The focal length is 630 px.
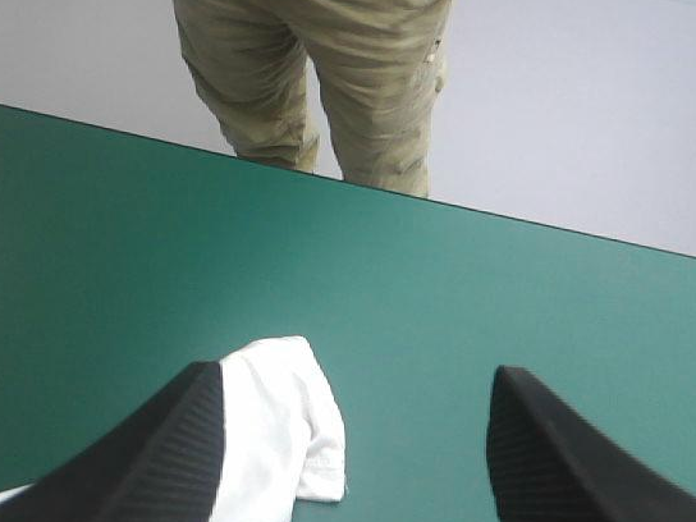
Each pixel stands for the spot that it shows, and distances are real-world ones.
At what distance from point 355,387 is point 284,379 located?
0.05 metres

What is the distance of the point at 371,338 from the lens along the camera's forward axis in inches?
17.38

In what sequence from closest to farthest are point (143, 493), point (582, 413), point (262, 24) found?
point (143, 493) < point (582, 413) < point (262, 24)

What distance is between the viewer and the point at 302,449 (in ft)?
1.23

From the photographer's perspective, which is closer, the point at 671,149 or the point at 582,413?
the point at 582,413

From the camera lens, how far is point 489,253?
490 mm

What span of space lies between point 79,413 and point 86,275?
9.9 cm

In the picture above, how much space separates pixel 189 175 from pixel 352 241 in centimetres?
14.0

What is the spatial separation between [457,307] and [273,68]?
0.40 m

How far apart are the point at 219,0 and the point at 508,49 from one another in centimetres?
109.5

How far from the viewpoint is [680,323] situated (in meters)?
0.47

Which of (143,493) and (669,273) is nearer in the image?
(143,493)

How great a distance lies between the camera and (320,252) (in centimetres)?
47.4

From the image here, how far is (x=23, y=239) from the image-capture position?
0.45m

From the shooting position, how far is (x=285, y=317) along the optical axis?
1.453 ft

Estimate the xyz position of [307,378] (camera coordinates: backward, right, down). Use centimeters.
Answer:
(-40.0, -2.5, 7.4)

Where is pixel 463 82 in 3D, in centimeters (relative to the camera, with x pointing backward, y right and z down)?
(-144.1, 26.5, -41.0)

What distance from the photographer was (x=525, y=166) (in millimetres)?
1340

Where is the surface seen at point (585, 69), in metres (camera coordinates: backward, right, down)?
(-1.517, 0.571, -0.461)

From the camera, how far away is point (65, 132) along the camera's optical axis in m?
0.51

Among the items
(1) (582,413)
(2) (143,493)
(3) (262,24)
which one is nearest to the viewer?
(2) (143,493)

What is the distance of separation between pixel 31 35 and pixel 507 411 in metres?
1.74
